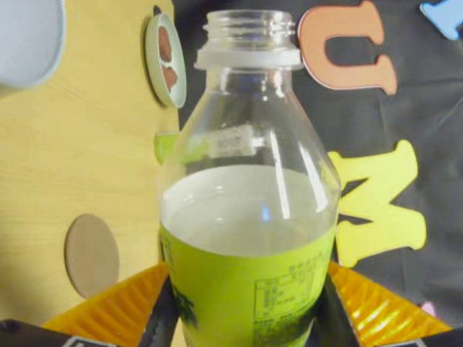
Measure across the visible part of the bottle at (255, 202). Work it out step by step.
True size ≈ 5.4 cm
Edges: (160, 202), (336, 202)
Size in pixels = 336 - 160 = 176 px
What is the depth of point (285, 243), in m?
0.09
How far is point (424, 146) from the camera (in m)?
0.79
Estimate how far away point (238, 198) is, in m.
0.09
